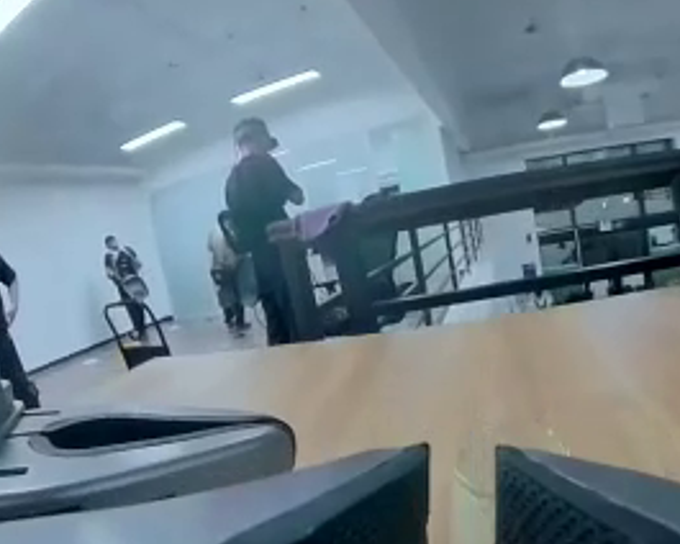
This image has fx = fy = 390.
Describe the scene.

A tilted view across a wooden surface looks out on a bright indoor space with pale walls and ceiling lights. Several people stand in the background near a dark railing, with a cloth draped over its end. Dark gripper jaws and a grey device sit along the bottom edge.

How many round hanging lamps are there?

Two

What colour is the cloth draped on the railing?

Pinkish purple

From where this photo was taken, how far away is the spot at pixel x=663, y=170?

about 0.58 m

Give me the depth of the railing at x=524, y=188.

about 0.70 m

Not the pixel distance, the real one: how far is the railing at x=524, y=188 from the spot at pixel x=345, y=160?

about 5.17 m

